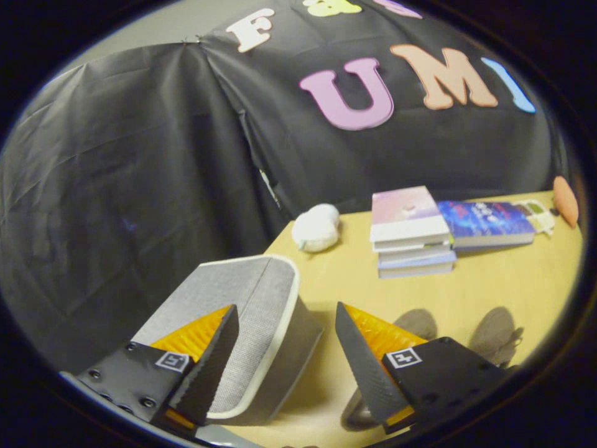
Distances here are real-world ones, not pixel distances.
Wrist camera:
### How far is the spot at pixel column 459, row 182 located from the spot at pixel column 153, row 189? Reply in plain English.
approx 40.3 in

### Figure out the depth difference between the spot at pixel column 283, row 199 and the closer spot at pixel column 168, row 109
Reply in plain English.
About 17.2 in.

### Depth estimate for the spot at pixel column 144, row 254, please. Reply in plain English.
About 17.3 in from the camera.

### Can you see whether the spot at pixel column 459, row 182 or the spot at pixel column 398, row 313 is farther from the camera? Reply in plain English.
The spot at pixel column 459, row 182, by depth.

